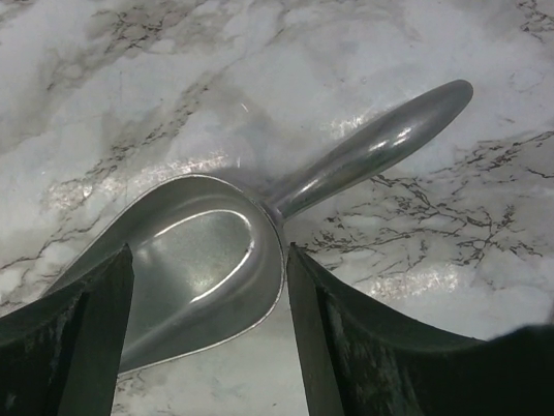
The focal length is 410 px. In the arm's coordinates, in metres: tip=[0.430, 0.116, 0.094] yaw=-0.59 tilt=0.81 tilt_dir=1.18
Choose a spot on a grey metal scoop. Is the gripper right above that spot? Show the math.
Grey metal scoop: at (206, 241)
Spot straight below the gripper: (242, 231)
Gap right in the picture ≈ -0.021 m
Gap up in the picture ≈ -0.005 m
Picture right, in the arm's axes = (cos(yaw), sin(yaw)) = (cos(-0.59), sin(-0.59)) = (0.831, -0.556)
Picture up, in the arm's axes = (-sin(yaw), cos(yaw)) = (0.556, 0.831)
Move = gap right × picture right + gap up × picture up = -0.021 × (0.831, -0.556) + (-0.005) × (0.556, 0.831) = (-0.020, 0.008) m
Goal = tip + move = (0.430, 0.116) + (-0.020, 0.008) = (0.410, 0.124) m
Distance to move = √((-0.020)² + 0.008²) = 0.022 m
Lined up (within 0.02 m)? 0.022 ≥ 0.02, so no
